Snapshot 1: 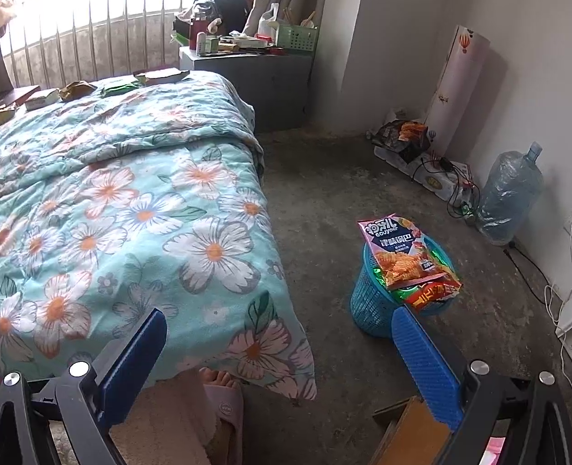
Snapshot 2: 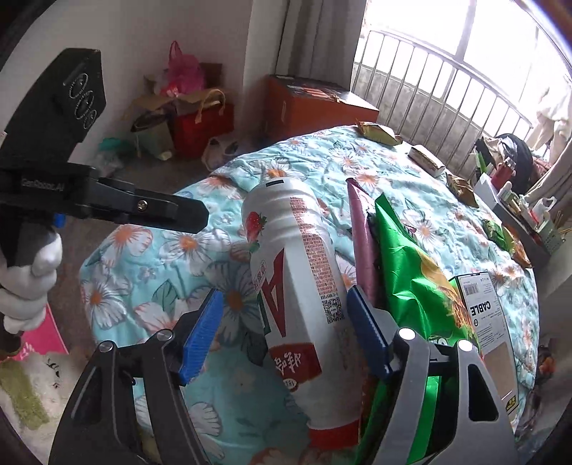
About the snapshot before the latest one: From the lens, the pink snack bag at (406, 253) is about 59.2 cm away.
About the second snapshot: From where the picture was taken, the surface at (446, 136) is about 155.0 cm away.
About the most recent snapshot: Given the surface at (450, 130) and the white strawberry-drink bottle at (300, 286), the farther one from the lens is the surface at (450, 130).
